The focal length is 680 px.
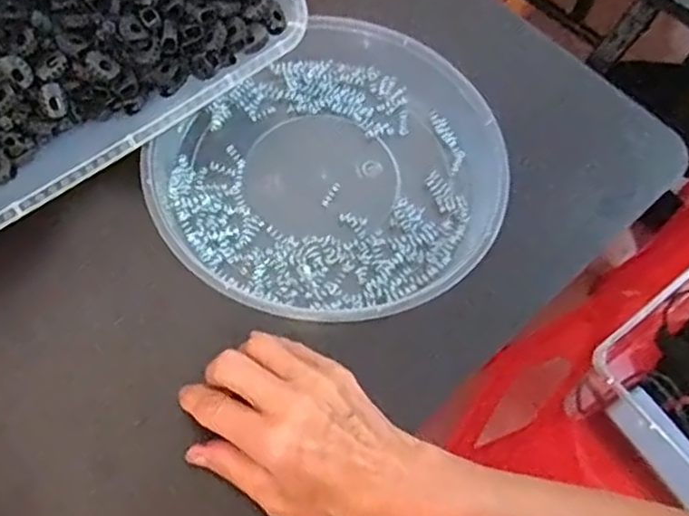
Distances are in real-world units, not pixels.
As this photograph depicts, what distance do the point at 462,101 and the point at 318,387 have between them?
244 millimetres

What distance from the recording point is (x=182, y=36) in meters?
0.414

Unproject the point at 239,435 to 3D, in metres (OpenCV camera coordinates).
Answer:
(-0.054, 0.090, 0.350)

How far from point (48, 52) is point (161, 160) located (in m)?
0.101

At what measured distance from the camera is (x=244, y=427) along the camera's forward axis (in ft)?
1.146

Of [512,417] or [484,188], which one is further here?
[512,417]

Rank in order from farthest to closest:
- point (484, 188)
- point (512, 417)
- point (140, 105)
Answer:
point (512, 417), point (484, 188), point (140, 105)

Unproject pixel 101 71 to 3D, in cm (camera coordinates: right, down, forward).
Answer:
(-15.1, -11.7, 40.6)

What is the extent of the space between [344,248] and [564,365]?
77.8 cm

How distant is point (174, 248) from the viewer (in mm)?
408

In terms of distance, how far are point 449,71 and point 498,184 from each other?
9.6 centimetres

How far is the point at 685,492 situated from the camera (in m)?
0.644

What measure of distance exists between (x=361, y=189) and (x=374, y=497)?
20.7 centimetres

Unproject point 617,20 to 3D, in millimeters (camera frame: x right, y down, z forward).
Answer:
(301, -266, 763)

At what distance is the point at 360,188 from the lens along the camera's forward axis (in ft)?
1.554

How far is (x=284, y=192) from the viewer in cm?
46.4

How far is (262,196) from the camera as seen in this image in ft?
1.507

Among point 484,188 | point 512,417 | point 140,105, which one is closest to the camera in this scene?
point 140,105

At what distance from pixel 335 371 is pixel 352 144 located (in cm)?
18.8

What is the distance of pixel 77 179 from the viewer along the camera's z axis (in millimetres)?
385

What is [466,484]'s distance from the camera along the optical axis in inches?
14.73

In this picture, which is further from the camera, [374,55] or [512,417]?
[512,417]
